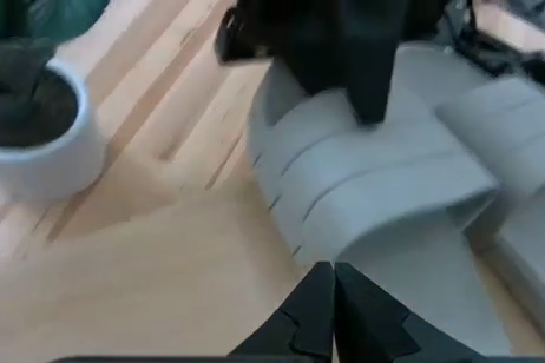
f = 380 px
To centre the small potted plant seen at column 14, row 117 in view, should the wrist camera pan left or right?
left
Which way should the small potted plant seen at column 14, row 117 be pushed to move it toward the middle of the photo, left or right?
right
